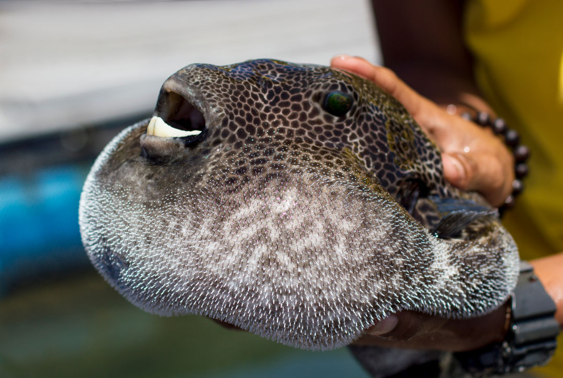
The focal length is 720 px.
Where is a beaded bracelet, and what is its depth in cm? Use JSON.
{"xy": [514, 147], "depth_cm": 53.9}
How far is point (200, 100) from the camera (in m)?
0.337
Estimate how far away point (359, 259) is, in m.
0.326
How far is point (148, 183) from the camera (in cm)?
34.2
